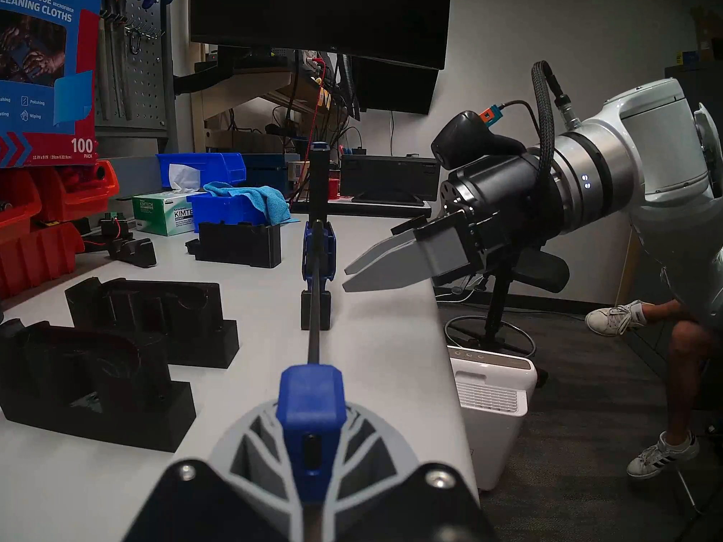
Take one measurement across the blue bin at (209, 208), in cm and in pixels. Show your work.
Real size: about 12.4 cm
Edge pixels: (193, 213), (253, 206)
Size in pixels = sqrt((253 - 193)^2 + (213 - 206)^2) = 60 px
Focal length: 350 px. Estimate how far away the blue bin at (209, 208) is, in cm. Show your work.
Depth = focal length * real size / size in pixels = 350 * 12.4 / 60 = 72.3 cm
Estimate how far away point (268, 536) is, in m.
0.063
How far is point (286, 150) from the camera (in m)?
1.345
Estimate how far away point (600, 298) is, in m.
2.393
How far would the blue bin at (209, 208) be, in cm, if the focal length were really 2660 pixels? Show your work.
Depth = focal length * real size / size in pixels = 2660 * 12.4 / 60 = 549.7 cm
